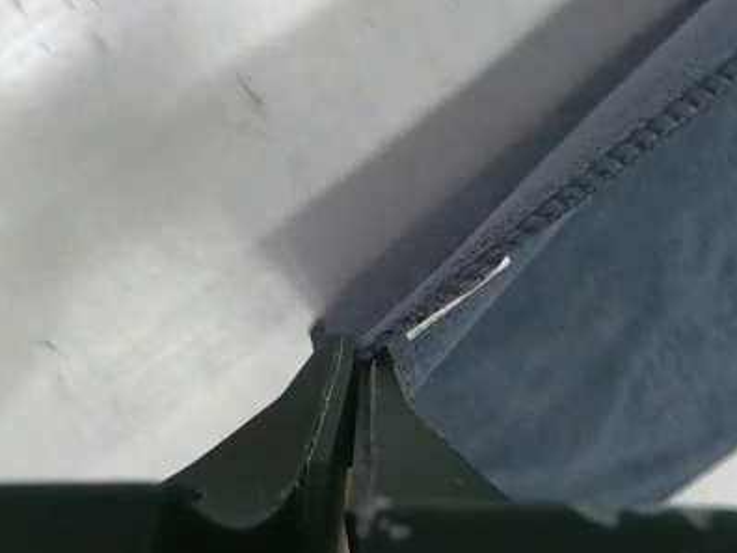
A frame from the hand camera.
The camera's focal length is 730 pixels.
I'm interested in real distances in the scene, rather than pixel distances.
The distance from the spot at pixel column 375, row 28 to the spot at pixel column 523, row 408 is 14.9 centimeters.
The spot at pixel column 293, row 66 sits 21.4 centimeters from the camera.
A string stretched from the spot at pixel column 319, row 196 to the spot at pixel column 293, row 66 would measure 4.0 centimeters.
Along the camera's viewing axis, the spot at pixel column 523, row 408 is 27.7 centimeters out.
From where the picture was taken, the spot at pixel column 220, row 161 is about 21.8 centimeters away.
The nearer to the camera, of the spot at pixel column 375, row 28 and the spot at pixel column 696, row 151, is the spot at pixel column 375, row 28.
